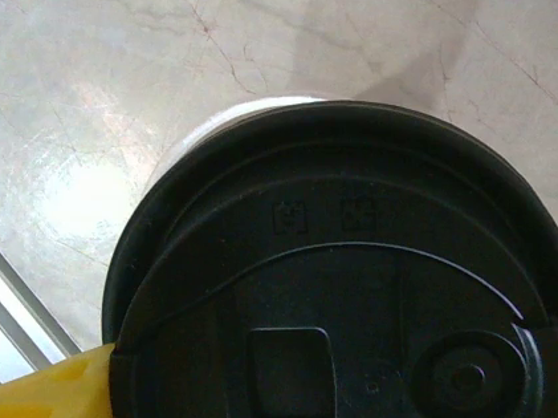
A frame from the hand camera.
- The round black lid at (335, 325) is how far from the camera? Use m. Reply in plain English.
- From the lens, the round black lid at (335, 325) is about 0.082 m away.
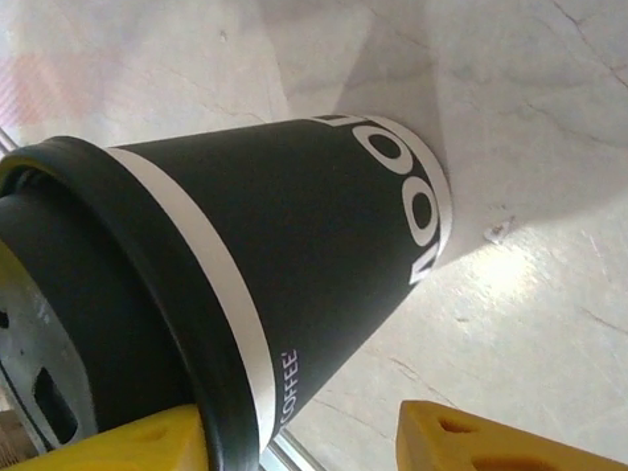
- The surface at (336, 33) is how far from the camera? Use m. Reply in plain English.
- From the lens, the surface at (336, 33) is about 0.178 m away.
